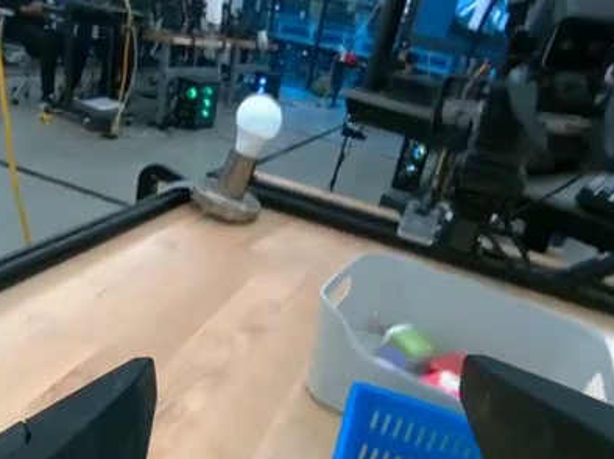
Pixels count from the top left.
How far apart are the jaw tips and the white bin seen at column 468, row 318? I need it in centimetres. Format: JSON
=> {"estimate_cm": 34.7}
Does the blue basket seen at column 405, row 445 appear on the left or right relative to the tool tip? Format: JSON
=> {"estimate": "right"}
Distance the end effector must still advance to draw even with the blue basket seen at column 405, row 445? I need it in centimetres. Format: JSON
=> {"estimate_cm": 15.6}
